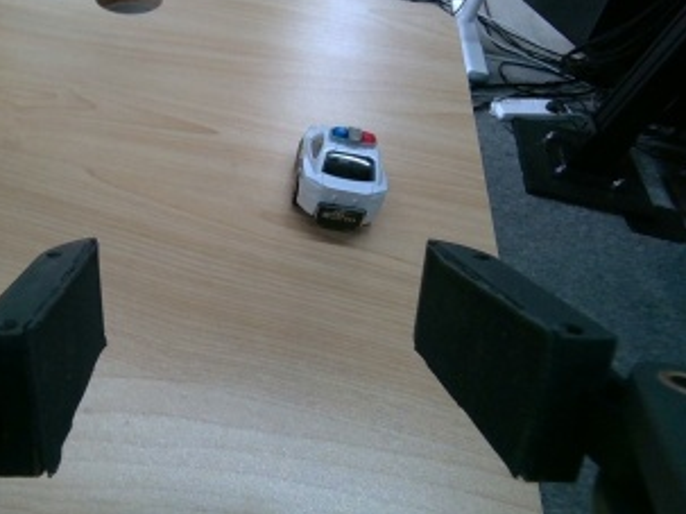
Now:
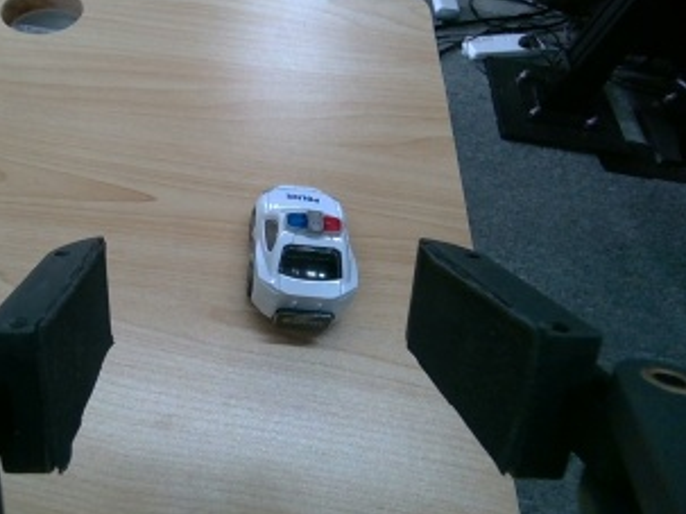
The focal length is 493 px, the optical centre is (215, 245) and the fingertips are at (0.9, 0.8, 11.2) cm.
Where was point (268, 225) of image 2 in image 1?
[314, 143]
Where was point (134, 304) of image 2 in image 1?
[197, 202]
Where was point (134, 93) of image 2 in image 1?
[203, 60]
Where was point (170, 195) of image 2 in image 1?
[230, 131]
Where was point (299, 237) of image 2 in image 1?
[340, 146]
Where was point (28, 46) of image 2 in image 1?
[117, 21]
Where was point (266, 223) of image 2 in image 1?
[312, 142]
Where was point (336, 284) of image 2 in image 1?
[369, 184]
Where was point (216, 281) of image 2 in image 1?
[266, 193]
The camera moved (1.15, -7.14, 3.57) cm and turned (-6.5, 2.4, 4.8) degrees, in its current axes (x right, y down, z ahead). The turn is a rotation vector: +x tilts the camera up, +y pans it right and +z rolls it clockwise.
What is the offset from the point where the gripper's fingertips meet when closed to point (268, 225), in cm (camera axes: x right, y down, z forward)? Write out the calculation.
Match in image 1: (314, 143)
Lens distortion: small
With the camera's turn undone = (314, 143) rotated by (6.5, -2.4, -4.8) degrees = (284, 77)
Parallax in y = 77 - 225 = -148 px
Pixels from centre = 77 - 245 = -168 px
Depth = (focal length * move down - pixels from centre * move ahead) / parallax = (493 * (-7.14) - (-168) * 3.57) / (-148) = (-3520.02 - (-599.76)) / (-148) = -2920.26 / (-148) = 19.7 cm
Right of the camera = (x - centre x) * depth / focal length = (268 - 215) * 19.7 / 493 = 2.1 cm
Down from the camera = (y - centre y) * depth / focal length = (225 - 245) * 19.7 / 493 = -0.8 cm
From the fingertips = (right, down, depth) - fingertips = (2.1, -0.8, 19.7) - (0.9, 0.8, 11.2) = (1.2, -1.6, 8.5) cm
Between the fingers? no
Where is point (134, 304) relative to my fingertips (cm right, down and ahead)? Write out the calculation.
Match in image 1: (197, 202)
Lens distortion: small
With the camera's turn undone = (197, 202) rotated by (6.5, -2.4, -4.8) degrees = (170, 147)
Parallax in y = 147 - 304 = -157 px
Pixels from centre = 147 - 245 = -98 px
Depth = (focal length * move down - pixels from centre * move ahead) / parallax = (493 * (-7.14) - (-98) * 3.57) / (-157) = (-3520.02 - (-349.86)) / (-157) = -3170.16 / (-157) = 20.2 cm
Right of the camera = (x - centre x) * depth / focal length = (134 - 215) * 20.2 / 493 = -3.3 cm
Down from the camera = (y - centre y) * depth / focal length = (304 - 245) * 20.2 / 493 = 2.4 cm
From the fingertips = (right, down, depth) - fingertips = (-3.3, 2.4, 20.2) - (0.9, 0.8, 11.2) = (-4.2, 1.6, 9.0) cm
Between the fingers? no
